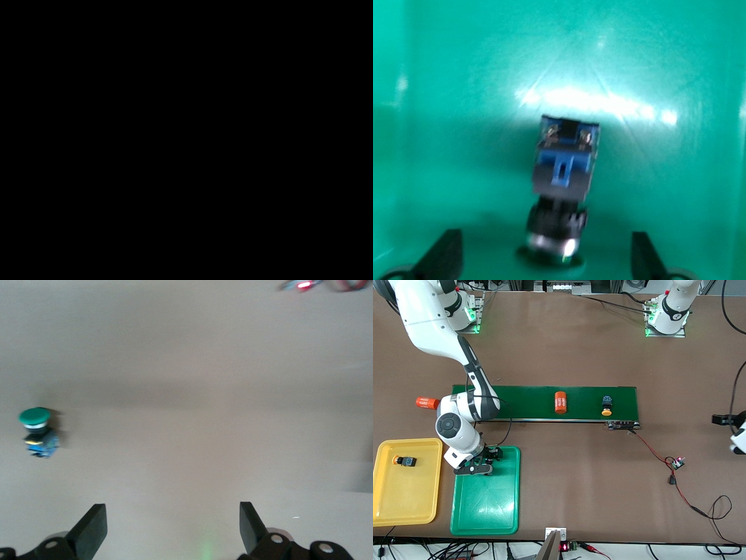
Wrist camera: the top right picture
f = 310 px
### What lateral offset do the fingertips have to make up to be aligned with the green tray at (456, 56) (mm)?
Maybe 58 mm left.

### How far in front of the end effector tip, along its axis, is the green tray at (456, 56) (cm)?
3.8 cm from the fingertips.

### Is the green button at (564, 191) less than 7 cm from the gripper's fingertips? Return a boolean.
true

